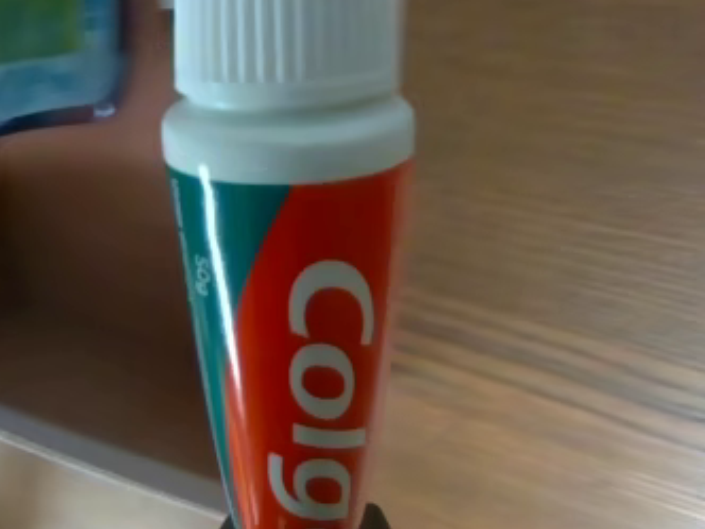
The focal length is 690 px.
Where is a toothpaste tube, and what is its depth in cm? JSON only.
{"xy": [291, 128], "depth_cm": 5.3}
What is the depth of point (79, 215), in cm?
31.5
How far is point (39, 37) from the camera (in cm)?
22.0
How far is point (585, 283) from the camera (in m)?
0.23
